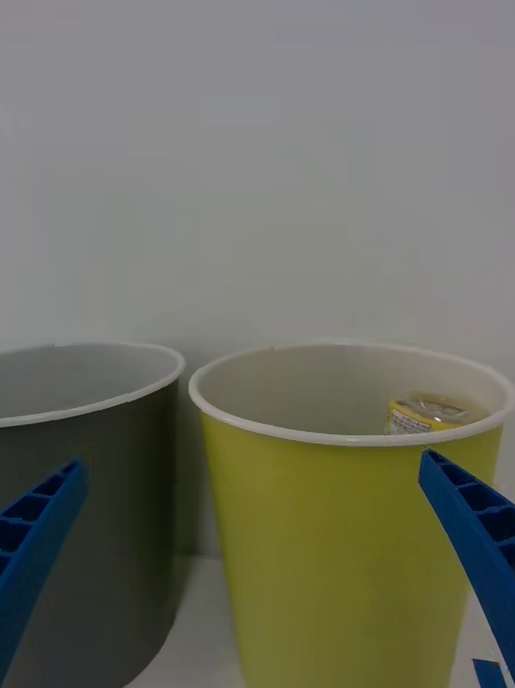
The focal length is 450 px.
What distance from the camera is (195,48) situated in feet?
1.124

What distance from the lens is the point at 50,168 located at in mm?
382

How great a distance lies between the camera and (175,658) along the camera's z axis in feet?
1.169

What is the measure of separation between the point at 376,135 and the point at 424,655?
1.160 ft

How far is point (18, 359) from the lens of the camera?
0.411 m

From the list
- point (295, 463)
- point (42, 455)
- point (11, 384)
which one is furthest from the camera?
point (11, 384)

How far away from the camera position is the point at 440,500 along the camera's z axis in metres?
0.136

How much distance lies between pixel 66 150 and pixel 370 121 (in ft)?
0.827

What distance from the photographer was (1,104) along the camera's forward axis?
375 mm

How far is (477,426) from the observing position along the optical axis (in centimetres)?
22.3

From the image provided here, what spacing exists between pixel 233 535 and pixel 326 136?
296mm

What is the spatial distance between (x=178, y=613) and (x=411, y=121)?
45.6 centimetres

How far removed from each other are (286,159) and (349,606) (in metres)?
0.312

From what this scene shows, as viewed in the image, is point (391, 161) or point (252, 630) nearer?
point (252, 630)

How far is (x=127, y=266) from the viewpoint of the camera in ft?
1.294

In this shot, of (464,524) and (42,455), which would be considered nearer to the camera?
(464,524)

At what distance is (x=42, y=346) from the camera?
42.2cm

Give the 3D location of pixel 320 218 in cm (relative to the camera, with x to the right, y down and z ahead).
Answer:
(5.1, -10.1, 36.2)

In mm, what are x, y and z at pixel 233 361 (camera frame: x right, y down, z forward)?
(-19, 14, 352)

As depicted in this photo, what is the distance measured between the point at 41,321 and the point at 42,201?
0.110m

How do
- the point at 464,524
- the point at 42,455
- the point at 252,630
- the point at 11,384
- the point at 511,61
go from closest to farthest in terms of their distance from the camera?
the point at 464,524, the point at 42,455, the point at 252,630, the point at 511,61, the point at 11,384

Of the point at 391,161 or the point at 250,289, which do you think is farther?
the point at 250,289

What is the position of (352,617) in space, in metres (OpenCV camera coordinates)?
(0.053, 0.153, 0.250)
